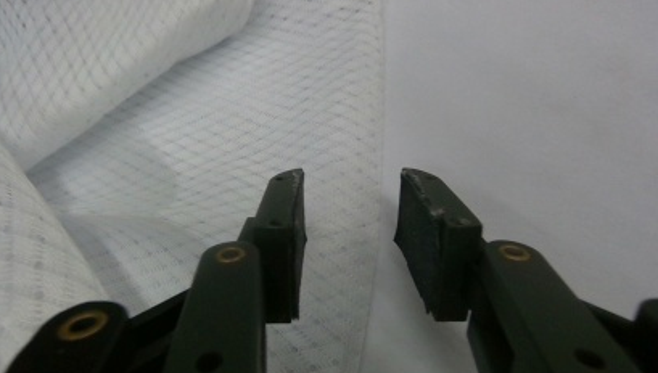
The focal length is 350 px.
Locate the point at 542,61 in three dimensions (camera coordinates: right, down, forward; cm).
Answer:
(8.4, -4.9, 13.6)

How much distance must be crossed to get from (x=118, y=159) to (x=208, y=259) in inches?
3.90

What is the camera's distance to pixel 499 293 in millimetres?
61

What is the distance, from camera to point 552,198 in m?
0.114

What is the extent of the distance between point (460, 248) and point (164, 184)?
106 millimetres

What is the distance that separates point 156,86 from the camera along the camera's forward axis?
0.514 ft

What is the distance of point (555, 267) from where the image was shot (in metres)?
0.106

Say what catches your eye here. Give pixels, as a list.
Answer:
- mesh (234, 122)

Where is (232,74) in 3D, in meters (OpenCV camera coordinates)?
(-0.044, -0.051, 0.158)

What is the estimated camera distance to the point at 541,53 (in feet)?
0.453

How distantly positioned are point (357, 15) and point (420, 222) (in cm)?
12.1

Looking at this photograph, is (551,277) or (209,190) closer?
(551,277)

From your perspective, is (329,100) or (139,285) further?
(329,100)

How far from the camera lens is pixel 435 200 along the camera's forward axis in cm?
8.2

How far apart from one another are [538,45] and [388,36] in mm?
61

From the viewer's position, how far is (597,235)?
0.352 feet

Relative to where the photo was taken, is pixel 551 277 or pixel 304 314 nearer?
pixel 551 277

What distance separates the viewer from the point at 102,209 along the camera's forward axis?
130 millimetres
